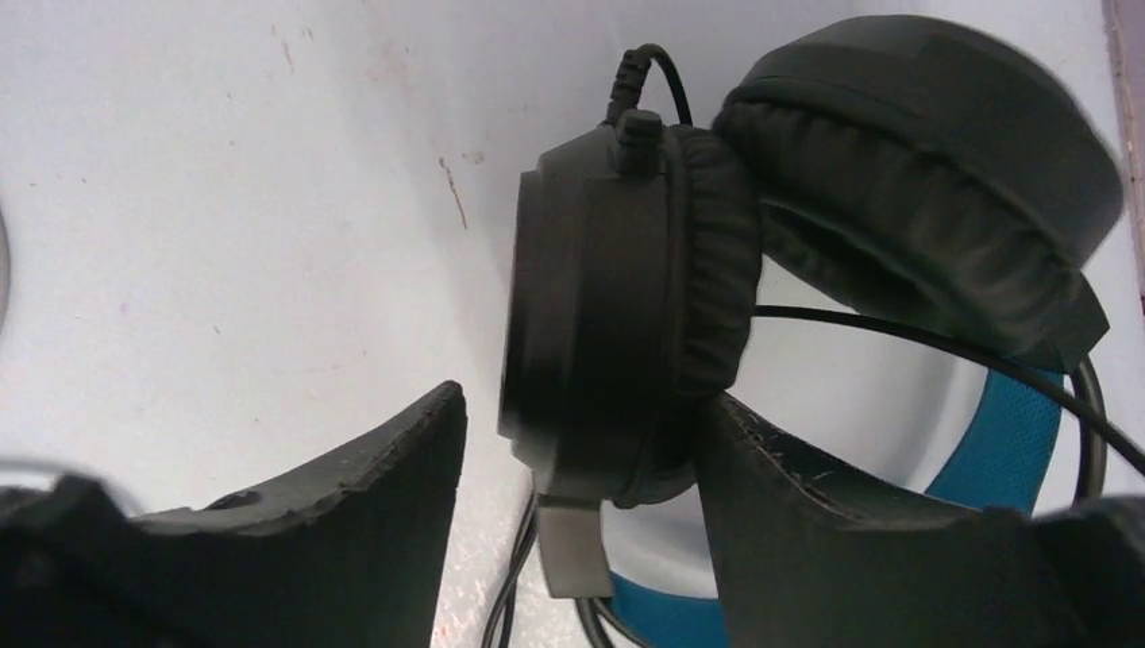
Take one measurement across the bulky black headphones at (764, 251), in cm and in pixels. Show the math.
True size ~ 13.7 cm
Endpoints: (503, 377), (1074, 104)
Apparent size = sqrt((1074 - 503)**2 + (377 - 104)**2) = 633 px
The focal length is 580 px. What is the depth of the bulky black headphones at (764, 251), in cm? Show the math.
Depth = focal length * true size / apparent size = 580 * 13.7 / 633 = 12.6 cm
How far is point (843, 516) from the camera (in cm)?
6.6
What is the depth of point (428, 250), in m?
0.207
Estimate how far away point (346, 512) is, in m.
0.077
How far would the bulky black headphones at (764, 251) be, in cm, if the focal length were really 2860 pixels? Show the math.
Depth = focal length * true size / apparent size = 2860 * 13.7 / 633 = 61.9 cm
